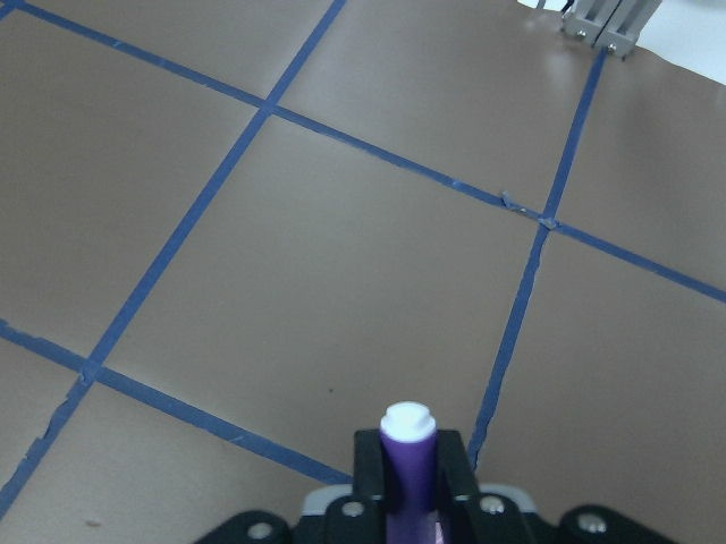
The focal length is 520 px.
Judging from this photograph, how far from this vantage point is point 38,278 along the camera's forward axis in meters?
0.341

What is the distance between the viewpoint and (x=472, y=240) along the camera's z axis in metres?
0.396

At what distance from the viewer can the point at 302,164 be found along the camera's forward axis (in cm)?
40.7

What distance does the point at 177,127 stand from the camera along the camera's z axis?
1.337 ft

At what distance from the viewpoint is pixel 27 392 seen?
0.310m

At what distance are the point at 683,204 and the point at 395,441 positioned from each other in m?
0.407

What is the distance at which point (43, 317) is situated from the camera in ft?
1.085

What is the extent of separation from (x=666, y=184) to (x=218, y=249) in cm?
37.2

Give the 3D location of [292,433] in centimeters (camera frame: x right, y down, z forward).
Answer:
(-4.6, 9.9, 31.9)

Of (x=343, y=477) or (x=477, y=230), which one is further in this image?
(x=477, y=230)

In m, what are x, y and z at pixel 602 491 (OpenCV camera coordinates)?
(0.148, 0.139, 0.329)

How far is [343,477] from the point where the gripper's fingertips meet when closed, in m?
0.166

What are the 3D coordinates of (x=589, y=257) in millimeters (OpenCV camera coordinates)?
(170, -10, 404)

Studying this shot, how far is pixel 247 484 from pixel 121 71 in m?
0.336

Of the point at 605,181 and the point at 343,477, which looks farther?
the point at 605,181

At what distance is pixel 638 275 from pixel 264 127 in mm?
313

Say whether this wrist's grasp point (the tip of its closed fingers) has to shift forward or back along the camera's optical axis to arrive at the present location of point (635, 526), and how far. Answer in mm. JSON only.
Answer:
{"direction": "back", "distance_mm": 56}

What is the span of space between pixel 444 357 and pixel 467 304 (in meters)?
0.044

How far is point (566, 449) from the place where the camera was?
1.107 feet

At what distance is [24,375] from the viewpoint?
0.314 m

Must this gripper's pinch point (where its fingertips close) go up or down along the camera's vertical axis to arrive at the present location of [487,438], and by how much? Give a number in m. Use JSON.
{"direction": "down", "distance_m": 0.048}

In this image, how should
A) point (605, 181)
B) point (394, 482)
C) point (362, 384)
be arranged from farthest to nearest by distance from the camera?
point (605, 181), point (362, 384), point (394, 482)

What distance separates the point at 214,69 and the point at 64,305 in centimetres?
22.6

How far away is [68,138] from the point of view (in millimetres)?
390

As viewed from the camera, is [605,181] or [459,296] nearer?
[459,296]

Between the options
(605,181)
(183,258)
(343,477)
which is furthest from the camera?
(605,181)

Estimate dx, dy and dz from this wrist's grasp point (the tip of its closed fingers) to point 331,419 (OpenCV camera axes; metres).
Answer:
(-0.034, 0.034, 0.165)
